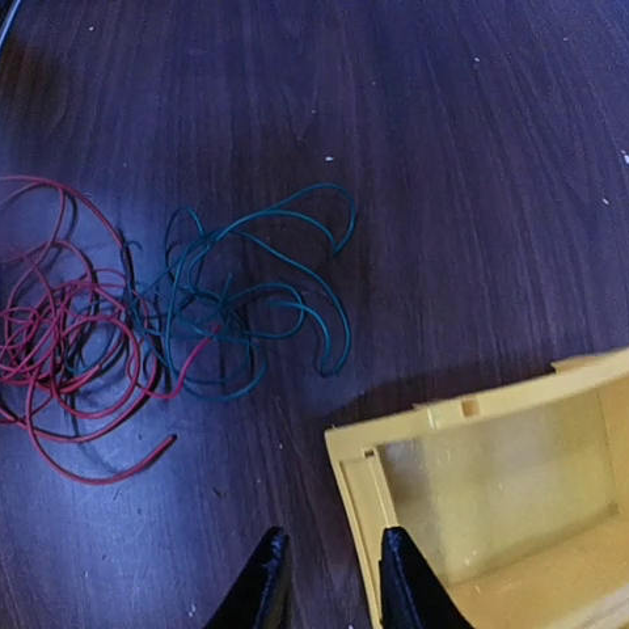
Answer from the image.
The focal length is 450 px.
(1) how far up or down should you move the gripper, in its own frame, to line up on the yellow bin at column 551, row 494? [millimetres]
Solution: down 103mm
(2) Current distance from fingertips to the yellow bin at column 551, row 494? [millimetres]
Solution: 195mm
